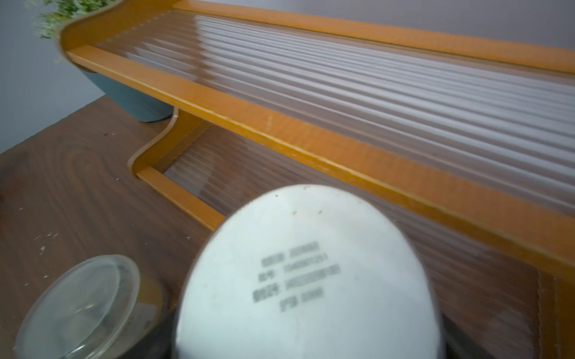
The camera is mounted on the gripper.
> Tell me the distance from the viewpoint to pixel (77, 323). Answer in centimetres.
16 cm
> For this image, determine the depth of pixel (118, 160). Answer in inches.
14 in
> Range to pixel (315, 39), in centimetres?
17 cm
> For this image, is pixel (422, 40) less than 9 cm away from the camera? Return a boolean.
false
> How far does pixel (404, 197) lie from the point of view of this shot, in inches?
3 in
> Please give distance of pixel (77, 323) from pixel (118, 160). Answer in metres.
0.27 m
